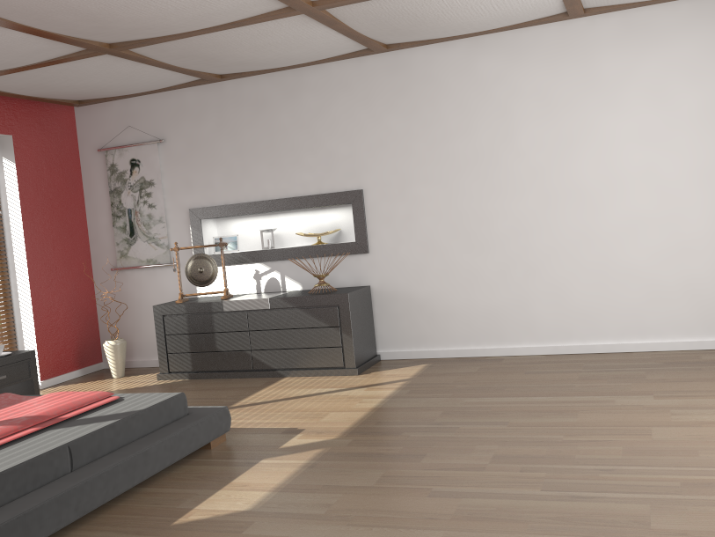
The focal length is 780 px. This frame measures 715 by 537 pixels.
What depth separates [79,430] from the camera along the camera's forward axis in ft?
11.6

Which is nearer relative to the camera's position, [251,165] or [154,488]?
[154,488]

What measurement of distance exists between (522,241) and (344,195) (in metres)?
1.45

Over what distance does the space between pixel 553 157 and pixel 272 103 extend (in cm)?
231

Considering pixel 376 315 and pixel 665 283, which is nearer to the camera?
pixel 665 283

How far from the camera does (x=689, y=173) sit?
212 inches

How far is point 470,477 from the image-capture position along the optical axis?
333cm

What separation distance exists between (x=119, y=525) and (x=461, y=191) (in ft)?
12.0

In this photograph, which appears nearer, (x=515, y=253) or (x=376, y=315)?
(x=515, y=253)

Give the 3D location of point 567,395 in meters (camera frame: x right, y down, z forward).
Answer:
(1.22, 0.74, 4.55)

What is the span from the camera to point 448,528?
2822mm

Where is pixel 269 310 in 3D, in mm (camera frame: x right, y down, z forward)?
(-673, 319, 5970)

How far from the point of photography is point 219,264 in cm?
668

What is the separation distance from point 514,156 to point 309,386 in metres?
2.26

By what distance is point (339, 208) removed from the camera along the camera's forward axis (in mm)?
6545

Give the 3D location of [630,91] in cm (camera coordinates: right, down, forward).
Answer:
(191, -124, 546)

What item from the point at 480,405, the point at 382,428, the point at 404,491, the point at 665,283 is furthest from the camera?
the point at 665,283

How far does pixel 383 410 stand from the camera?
462 centimetres

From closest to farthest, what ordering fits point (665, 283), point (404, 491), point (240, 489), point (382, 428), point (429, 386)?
point (404, 491) → point (240, 489) → point (382, 428) → point (429, 386) → point (665, 283)

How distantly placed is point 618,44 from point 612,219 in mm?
1228

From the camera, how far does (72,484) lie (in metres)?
3.15

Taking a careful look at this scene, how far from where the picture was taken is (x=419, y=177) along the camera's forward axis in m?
6.03

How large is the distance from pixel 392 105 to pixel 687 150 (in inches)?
84.9
